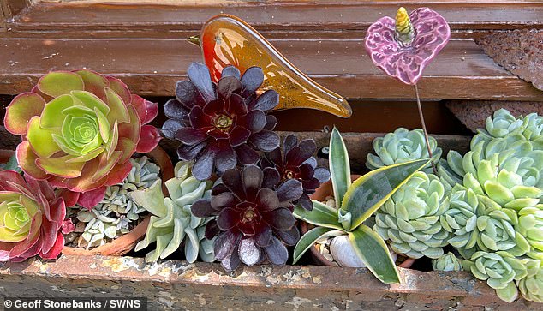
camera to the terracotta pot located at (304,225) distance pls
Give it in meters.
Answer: 0.671 m
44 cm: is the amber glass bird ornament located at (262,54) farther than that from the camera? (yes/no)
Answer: yes
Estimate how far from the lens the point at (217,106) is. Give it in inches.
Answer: 23.5 in
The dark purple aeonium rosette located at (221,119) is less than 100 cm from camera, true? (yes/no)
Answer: yes
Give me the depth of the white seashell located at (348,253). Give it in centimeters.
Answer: 63.4 cm
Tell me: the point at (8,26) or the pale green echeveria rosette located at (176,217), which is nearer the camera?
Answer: the pale green echeveria rosette located at (176,217)
